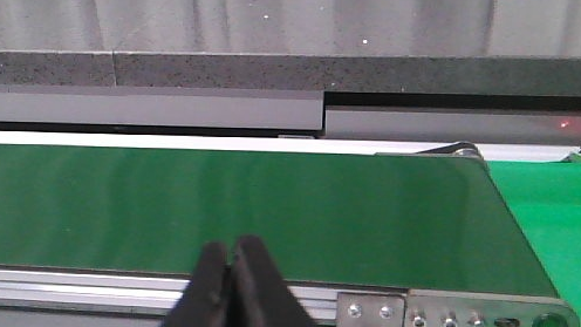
> how much do we translate the arm in the plane normal to the approach direction to target the bolted bracket at x=369, y=318
Right by 7.1 cm, then down by 12.7 cm
> Can you tell how far the bolted bracket at x=369, y=318 is from the camera?
29.9 cm
